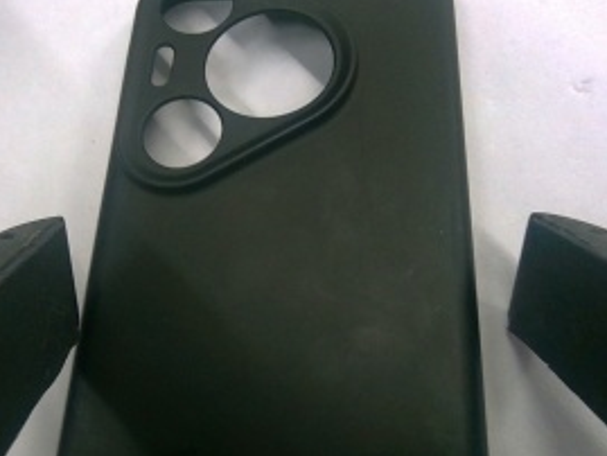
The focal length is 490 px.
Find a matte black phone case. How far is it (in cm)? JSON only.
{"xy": [289, 274], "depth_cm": 9.3}
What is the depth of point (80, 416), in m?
0.089
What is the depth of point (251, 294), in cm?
9.3
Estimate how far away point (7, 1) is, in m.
0.143
